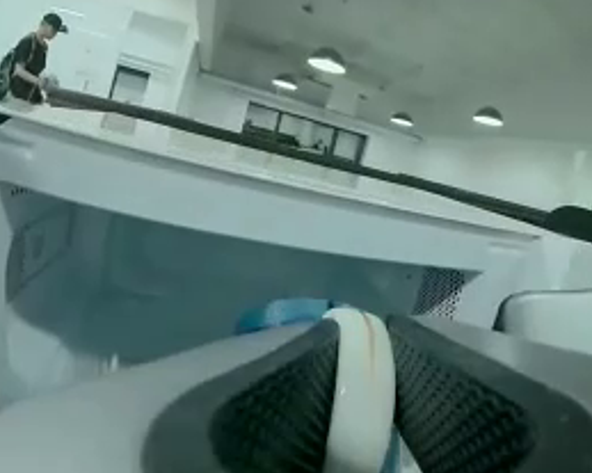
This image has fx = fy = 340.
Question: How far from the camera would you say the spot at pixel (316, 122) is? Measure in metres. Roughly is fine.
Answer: 6.38 metres.

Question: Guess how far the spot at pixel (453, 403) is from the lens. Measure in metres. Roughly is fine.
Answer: 0.08 metres.

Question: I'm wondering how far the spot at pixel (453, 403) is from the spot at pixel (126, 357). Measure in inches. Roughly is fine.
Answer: 12 inches.

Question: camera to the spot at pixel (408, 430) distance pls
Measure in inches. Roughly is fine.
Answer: 4 inches.

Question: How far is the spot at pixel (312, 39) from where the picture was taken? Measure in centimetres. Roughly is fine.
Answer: 478 centimetres.

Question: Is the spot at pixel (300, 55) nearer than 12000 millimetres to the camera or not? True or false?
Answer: True.

